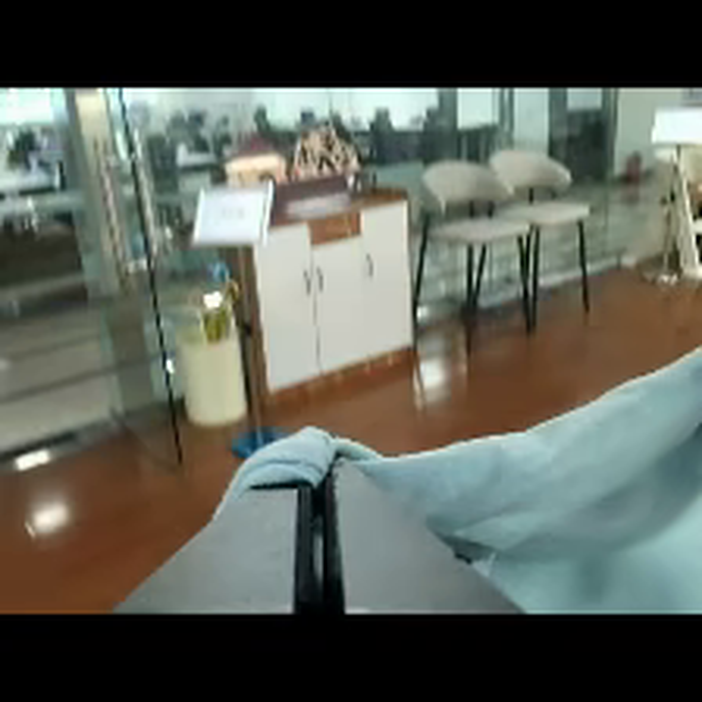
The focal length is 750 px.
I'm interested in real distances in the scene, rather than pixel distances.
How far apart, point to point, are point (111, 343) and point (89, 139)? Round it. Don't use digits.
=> seventy-six centimetres
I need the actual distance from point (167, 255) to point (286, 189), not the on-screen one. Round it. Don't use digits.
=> fifty-four centimetres
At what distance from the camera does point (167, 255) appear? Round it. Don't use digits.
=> two hundred ninety-seven centimetres
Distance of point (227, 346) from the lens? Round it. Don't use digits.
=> two hundred eighty-six centimetres
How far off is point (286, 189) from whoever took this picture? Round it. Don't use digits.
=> two hundred ninety-eight centimetres
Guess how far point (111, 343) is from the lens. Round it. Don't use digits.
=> two hundred ninety-three centimetres
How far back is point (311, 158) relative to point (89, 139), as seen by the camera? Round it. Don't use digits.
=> forty-four centimetres
